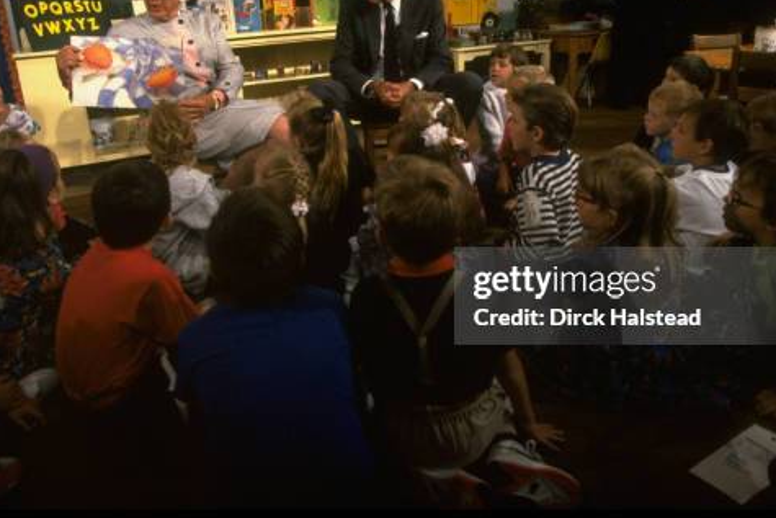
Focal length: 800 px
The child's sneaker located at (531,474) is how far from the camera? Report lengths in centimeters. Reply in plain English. That's 147 centimeters.
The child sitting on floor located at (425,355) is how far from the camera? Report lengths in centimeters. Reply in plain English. That's 140 centimeters.
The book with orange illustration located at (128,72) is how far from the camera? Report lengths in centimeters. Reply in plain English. That's 242 centimeters.
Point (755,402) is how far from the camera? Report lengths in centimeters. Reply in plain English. That's 167 centimeters.
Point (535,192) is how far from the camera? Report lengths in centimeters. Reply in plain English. That's 192 centimeters.
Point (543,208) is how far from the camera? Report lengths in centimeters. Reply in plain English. That's 188 centimeters.
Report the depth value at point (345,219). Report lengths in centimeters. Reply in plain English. Maybe 207 centimeters.
